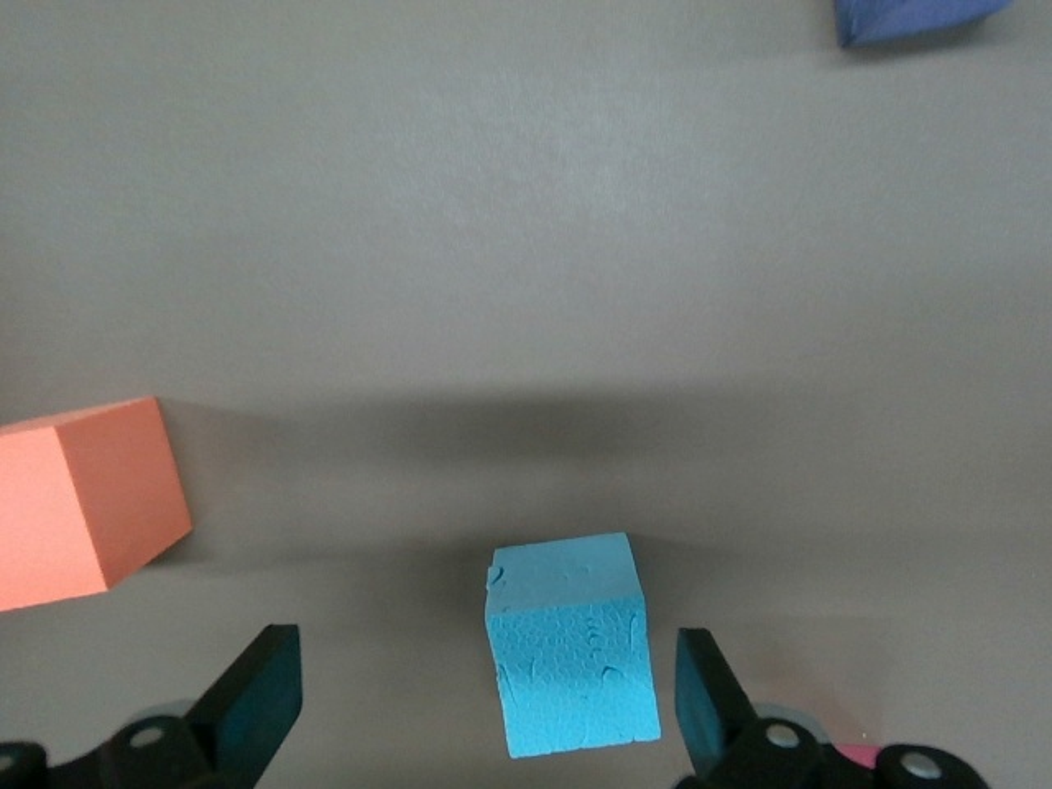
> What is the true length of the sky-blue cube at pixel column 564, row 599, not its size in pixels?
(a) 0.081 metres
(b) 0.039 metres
a
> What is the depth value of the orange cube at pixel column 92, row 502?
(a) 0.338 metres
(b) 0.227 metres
b
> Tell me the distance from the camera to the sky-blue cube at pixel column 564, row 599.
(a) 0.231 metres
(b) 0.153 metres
a
